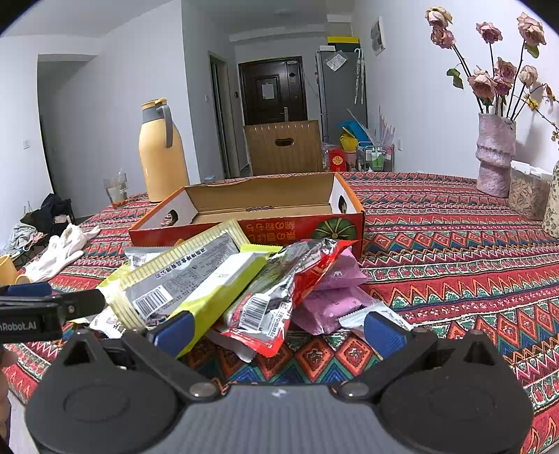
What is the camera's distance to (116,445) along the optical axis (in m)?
0.032

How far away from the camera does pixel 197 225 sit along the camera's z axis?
0.315m

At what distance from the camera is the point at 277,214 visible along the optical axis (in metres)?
0.500

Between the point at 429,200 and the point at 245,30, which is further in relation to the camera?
the point at 245,30

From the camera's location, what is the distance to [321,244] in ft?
0.753

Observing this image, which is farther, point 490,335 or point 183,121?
point 183,121

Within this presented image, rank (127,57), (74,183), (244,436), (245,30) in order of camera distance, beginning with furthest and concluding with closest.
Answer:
(245,30) > (74,183) > (127,57) > (244,436)

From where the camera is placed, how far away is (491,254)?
308 millimetres

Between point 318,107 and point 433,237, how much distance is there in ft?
15.295

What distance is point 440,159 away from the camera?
1.122 m

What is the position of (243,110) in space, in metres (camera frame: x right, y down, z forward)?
(-0.698, -2.657, 4.342)

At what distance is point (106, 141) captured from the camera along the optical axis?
259.8 centimetres

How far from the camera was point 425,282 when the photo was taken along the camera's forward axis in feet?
0.915

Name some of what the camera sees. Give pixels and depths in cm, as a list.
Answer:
- red packet (279, 299): 19.9 cm

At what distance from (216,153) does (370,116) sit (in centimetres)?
205.6

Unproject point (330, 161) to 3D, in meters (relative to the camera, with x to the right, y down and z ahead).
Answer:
(0.392, -0.712, 1.938)

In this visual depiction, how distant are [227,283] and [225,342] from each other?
0.172 feet

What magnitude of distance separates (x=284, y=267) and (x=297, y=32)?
16.090ft
